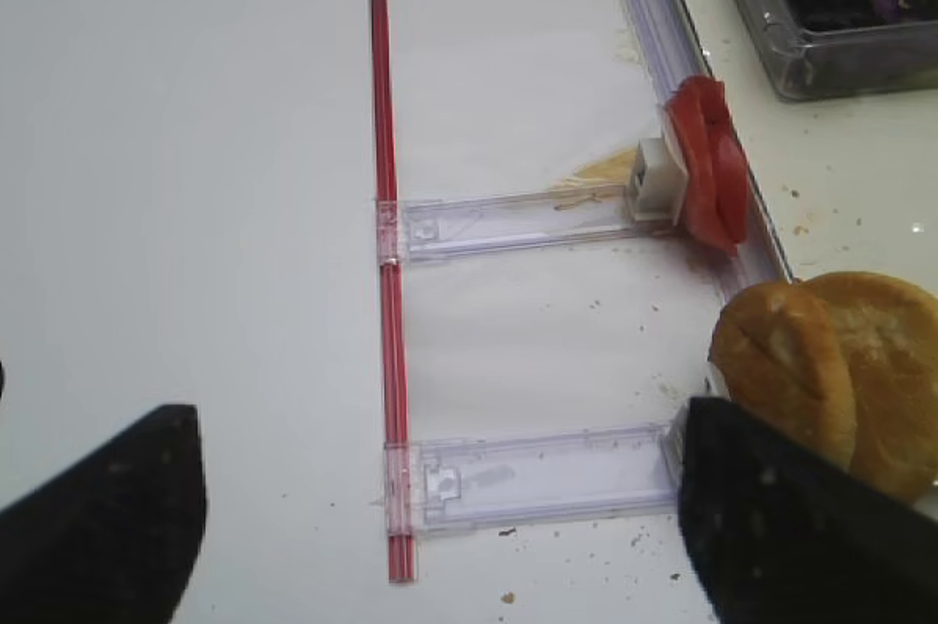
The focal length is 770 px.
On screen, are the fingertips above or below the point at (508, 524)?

above

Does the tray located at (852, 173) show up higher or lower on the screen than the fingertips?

higher

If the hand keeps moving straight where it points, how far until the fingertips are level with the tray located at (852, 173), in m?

0.292m

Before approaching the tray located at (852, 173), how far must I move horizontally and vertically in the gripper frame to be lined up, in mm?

219mm right / 27mm down

